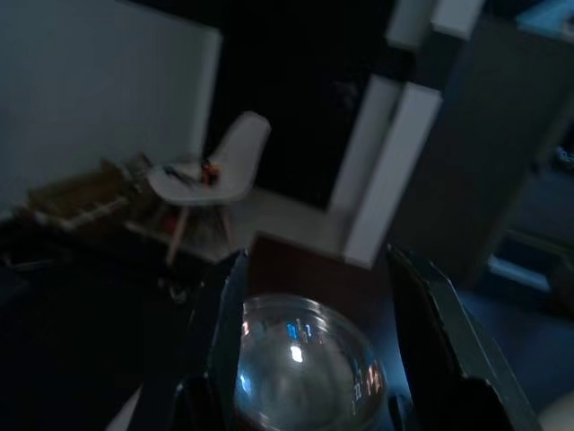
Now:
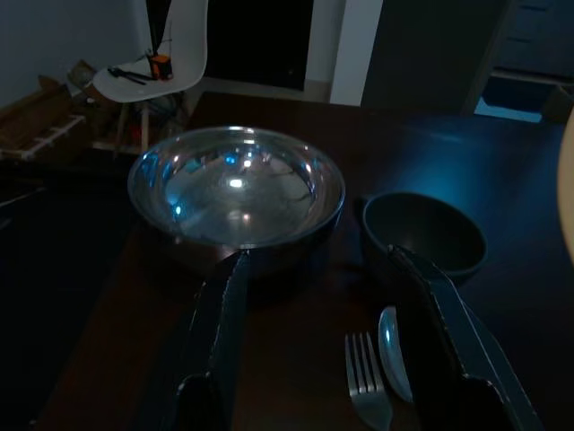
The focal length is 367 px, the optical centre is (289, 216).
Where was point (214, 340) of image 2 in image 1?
on the gripper
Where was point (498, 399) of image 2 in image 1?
on the gripper
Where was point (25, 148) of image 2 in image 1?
[67, 217]
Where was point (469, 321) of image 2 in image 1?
on the gripper
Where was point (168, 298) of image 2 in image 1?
out of view
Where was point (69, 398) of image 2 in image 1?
out of view
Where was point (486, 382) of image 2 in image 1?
on the gripper
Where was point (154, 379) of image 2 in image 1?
on the gripper
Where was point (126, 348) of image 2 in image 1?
out of view
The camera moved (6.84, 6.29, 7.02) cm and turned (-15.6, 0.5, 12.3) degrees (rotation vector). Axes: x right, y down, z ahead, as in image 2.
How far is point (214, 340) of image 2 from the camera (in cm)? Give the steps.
Same point in image 1: it moves with the camera, so can't triangulate
Depth ~ 7.0 cm
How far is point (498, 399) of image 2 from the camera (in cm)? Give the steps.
Same point in image 1: it moves with the camera, so can't triangulate
Depth ~ 6.2 cm
